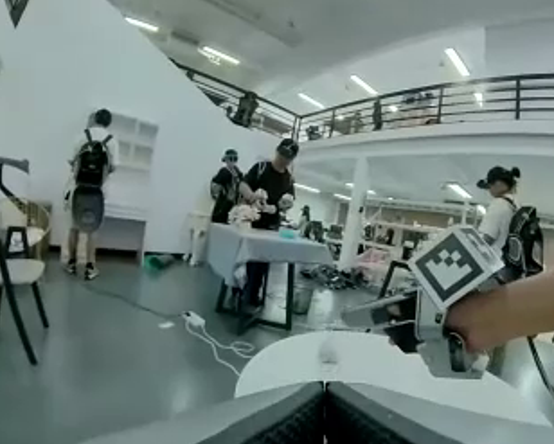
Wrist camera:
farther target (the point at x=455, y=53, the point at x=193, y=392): point at x=455, y=53
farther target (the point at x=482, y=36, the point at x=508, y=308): point at x=482, y=36
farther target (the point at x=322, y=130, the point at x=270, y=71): point at x=270, y=71
